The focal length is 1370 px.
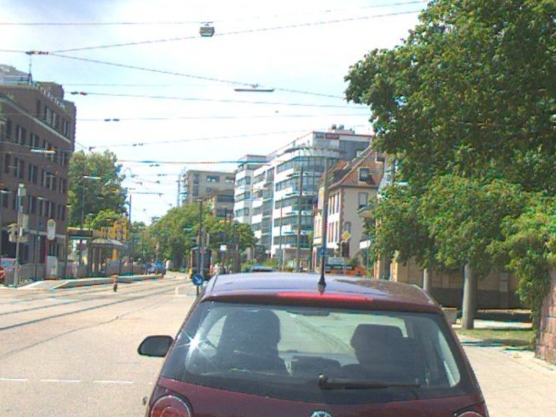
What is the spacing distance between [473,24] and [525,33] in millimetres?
1011

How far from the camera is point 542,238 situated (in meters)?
22.3

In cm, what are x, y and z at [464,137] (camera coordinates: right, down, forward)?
(408, -148, 2988)

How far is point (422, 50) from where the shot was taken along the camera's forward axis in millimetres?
26840

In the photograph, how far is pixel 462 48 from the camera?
26.0m

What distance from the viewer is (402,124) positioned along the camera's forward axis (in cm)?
2987

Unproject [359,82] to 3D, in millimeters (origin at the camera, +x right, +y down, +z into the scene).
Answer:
(1724, -2524, 28887)

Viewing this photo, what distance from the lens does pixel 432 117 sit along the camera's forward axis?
2654 cm

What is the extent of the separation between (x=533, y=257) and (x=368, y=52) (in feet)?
25.6

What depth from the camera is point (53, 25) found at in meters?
43.0

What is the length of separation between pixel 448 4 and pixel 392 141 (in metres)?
3.88

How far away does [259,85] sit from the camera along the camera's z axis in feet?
193

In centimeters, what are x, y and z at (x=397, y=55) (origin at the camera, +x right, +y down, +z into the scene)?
(236, -288, 2705)

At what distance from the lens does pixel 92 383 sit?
1688cm

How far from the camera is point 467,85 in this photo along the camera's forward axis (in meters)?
26.5

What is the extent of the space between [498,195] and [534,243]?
1645cm
